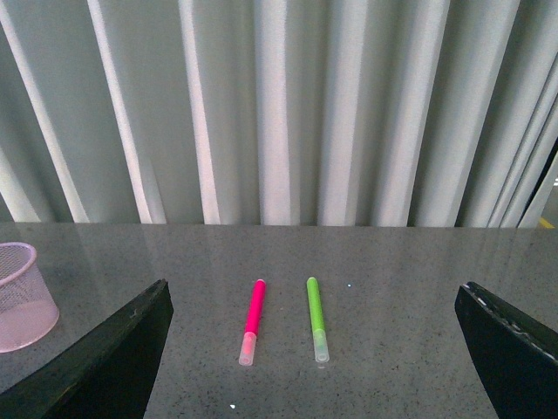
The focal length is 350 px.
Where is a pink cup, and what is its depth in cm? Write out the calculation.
Location: (22, 301)
Edge pixels: (29, 244), (29, 344)
Size in pixels = 344 - 244 = 100 px
Actual size ≈ 11.9 cm
Distance = focal length × actual size / size in pixels = 350 × 11.9 / 100 = 41.6 cm
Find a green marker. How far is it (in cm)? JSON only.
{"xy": [316, 315], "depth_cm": 44.1}
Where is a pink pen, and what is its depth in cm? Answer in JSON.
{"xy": [254, 315], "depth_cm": 44.0}
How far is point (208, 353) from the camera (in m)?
0.404
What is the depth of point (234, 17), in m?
0.519
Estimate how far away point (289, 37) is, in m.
0.497
